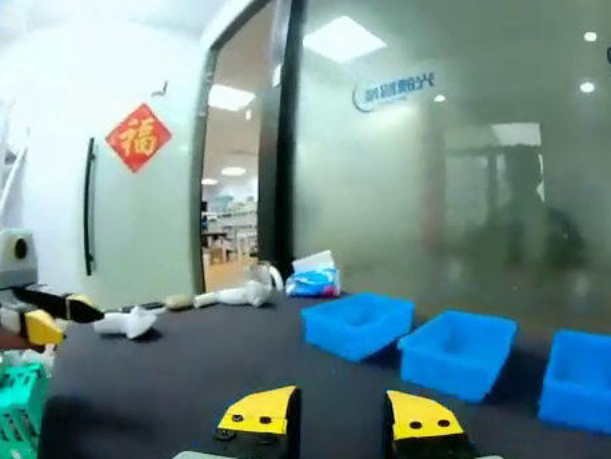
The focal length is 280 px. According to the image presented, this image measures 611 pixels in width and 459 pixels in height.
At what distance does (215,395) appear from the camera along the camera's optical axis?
0.270 metres

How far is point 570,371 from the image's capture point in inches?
8.25

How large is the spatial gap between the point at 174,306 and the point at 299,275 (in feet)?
1.068

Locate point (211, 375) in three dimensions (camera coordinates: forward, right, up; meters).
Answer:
(0.314, -0.127, -0.182)

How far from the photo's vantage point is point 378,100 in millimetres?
652

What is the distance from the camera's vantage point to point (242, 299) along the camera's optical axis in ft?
2.093

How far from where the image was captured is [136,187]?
1472 mm

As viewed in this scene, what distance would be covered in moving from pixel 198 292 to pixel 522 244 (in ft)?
5.655

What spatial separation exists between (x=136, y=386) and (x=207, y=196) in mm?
1576

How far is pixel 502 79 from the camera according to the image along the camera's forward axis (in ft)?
1.323

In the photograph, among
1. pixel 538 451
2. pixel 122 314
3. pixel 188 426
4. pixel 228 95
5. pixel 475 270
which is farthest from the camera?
pixel 228 95

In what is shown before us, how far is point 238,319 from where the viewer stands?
53.7 cm

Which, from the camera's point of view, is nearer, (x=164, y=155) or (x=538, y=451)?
(x=538, y=451)

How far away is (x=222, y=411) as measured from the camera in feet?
0.790

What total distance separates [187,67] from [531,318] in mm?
2153

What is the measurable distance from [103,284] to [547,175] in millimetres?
1956

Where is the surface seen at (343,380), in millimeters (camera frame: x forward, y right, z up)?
(305, 42, -183)

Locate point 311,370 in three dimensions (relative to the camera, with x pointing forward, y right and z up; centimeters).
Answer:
(33.6, 0.4, -18.2)

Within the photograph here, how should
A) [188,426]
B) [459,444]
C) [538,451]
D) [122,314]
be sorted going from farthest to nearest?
[122,314] > [188,426] > [538,451] > [459,444]

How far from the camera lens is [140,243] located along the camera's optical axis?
1495 millimetres

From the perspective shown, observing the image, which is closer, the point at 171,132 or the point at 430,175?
the point at 430,175

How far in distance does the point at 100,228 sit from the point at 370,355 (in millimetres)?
1652

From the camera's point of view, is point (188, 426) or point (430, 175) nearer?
point (188, 426)
